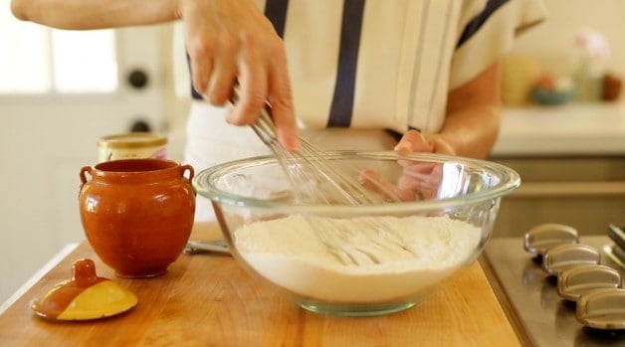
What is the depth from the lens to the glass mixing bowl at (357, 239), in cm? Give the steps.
Edge pixels: (194, 184), (520, 184)
Actual size across the view ≈ 25.6 cm
Size in the image = 520 - 194 = 326 px
Focal length ≈ 830 px
Depth = focal length × actual size / size in the image = 830 × 25.6 / 326 = 65.2 cm
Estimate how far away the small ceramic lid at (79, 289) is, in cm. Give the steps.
Edge pixels: (32, 304), (137, 303)
Actual size across the view ≈ 8.4 cm
Size in the image = √((137 - 32)² + (304 - 303)²) = 105 px
Depth = focal length × actual size / size in the image = 830 × 8.4 / 105 = 66.4 cm
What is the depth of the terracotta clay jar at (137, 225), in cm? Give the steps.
Edge pixels: (137, 158), (137, 278)
Actual size across the view ≈ 10.6 cm
Size in the image = 278 - 158 = 120 px
Depth = focal length × actual size / size in the image = 830 × 10.6 / 120 = 73.3 cm
